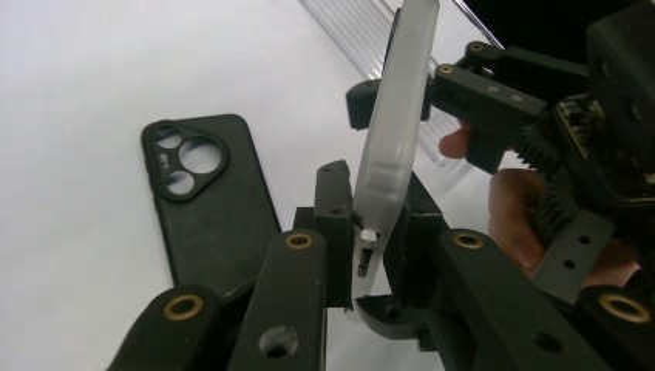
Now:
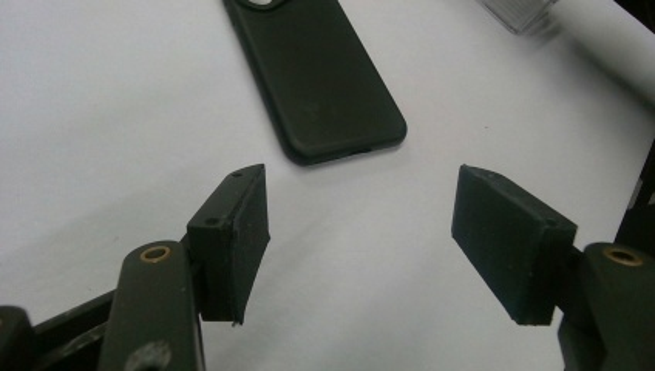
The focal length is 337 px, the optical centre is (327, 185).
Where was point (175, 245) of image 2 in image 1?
on the gripper
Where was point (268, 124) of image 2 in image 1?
hidden
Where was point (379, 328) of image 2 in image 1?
out of view
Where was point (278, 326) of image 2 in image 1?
out of view
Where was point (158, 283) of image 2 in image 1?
on the gripper
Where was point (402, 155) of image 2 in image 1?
hidden
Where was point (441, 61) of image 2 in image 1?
hidden
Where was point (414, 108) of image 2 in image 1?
hidden
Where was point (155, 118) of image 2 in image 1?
[75, 328]
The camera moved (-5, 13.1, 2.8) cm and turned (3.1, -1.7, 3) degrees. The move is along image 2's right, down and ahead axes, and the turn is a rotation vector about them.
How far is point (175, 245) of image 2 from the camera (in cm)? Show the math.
Match in image 1: it moves with the camera, so can't triangulate
Depth by eye ≈ 7.2 cm
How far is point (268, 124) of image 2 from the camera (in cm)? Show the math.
Match in image 1: hidden, so can't triangulate
Depth by eye ≈ 17.9 cm
